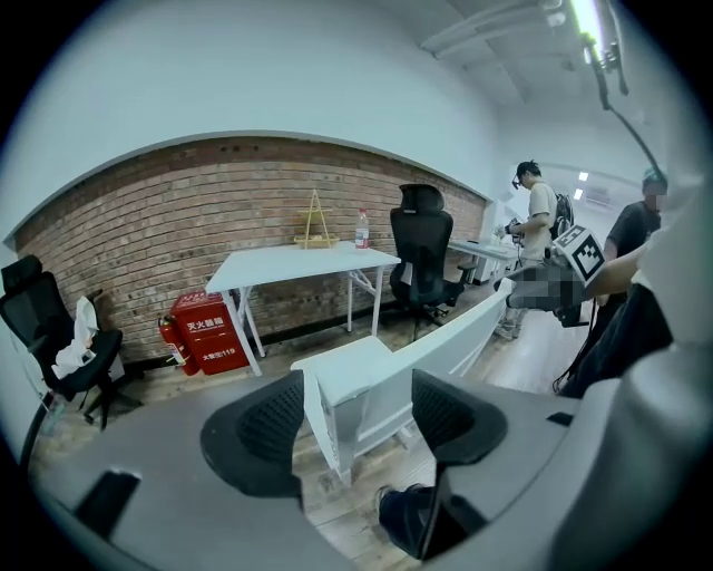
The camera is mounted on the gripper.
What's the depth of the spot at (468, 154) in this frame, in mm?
1428 mm from the camera.
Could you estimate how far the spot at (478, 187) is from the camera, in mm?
I'd estimate 1728 mm.
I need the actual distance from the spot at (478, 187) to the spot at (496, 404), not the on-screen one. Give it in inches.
approx 103.0 in
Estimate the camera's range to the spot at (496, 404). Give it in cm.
It's 4.3 cm away.
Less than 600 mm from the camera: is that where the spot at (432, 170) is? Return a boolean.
False
